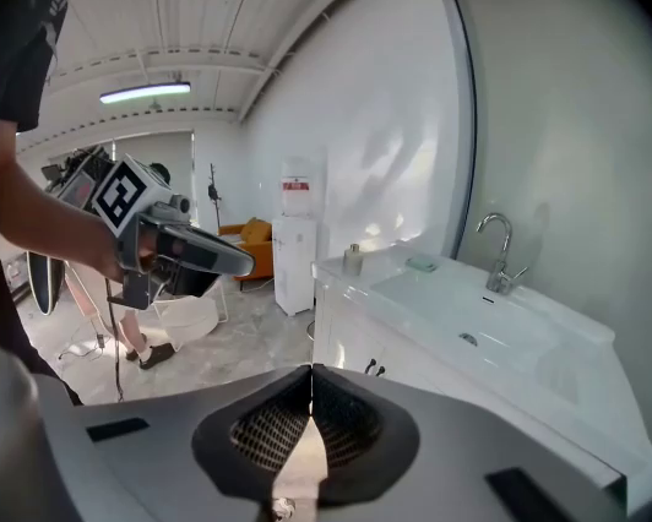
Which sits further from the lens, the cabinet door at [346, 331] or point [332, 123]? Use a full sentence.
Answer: In this photo, of point [332, 123] and the cabinet door at [346, 331], the more distant one is point [332, 123].
